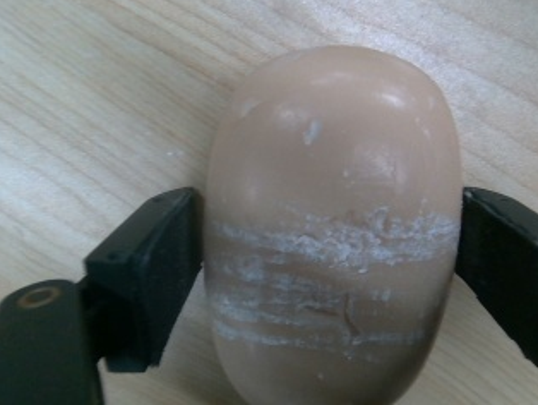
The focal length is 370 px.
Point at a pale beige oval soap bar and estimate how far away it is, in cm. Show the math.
Pixel: (333, 189)
Opposite edges: (206, 225), (458, 225)
Size in pixels = 458 - 206 = 252 px
Real size: about 5.3 cm
Distance = focal length * real size / size in pixels = 370 * 5.3 / 252 = 7.8 cm
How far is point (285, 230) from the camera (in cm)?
7.2
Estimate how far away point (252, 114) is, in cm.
7.3
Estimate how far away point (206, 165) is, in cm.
9.5
